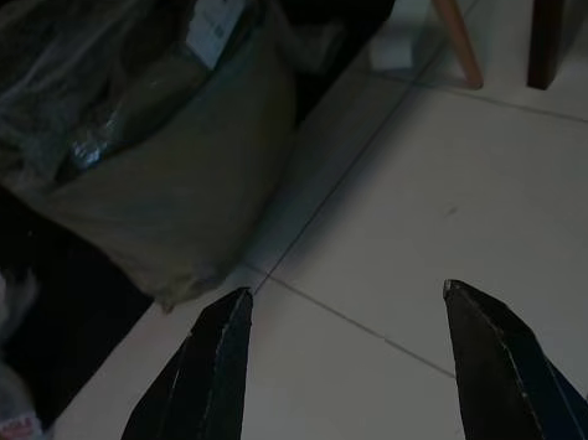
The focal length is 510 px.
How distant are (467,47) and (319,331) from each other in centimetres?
57.0

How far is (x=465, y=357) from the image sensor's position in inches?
3.90

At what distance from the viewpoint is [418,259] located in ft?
2.73

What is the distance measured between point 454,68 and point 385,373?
2.102 feet

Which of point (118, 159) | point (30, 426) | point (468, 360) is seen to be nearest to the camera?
point (468, 360)

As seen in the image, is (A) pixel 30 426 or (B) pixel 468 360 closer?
(B) pixel 468 360

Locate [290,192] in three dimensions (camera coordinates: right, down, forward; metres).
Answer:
(-0.006, -0.053, 0.987)

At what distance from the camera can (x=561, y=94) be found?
918mm

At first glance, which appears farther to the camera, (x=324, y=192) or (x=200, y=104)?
(x=324, y=192)

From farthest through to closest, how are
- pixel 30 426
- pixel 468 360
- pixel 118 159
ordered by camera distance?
pixel 30 426 → pixel 118 159 → pixel 468 360

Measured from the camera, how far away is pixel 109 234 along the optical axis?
77.4cm

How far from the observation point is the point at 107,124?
648 millimetres

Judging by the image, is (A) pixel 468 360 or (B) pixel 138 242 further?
(B) pixel 138 242

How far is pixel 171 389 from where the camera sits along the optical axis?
0.08 metres

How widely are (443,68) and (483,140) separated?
21.5cm

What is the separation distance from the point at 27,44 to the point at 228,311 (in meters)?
0.80

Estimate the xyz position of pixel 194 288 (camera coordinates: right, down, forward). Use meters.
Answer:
(-0.175, 0.120, 0.890)

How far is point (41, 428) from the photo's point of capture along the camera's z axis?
853 millimetres

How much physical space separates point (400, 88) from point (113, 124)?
62.0cm

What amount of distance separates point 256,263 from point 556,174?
542 millimetres

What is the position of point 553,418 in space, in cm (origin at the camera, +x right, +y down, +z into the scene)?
(3.7, 2.8, 6.9)

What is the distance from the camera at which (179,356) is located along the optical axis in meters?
0.08

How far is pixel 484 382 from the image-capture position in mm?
87
